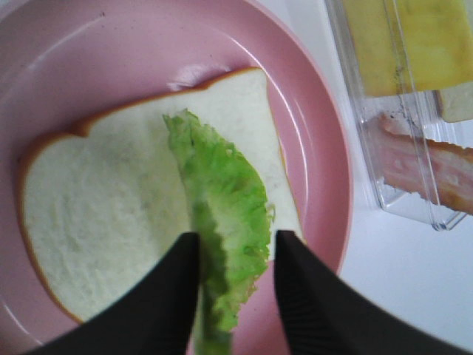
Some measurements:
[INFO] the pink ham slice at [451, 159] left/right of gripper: right
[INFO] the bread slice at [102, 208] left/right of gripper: left
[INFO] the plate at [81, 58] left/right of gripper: left
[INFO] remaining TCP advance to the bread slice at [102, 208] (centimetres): 3.6
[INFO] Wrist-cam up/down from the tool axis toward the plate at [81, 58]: up
